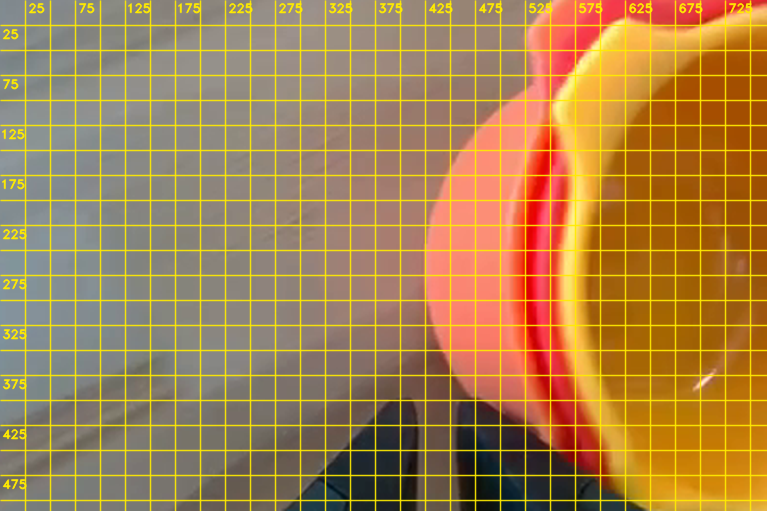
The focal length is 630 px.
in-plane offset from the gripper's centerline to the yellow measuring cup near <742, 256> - right: 5.6cm, then up: 2.7cm
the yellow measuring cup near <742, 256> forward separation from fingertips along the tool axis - 1.8cm
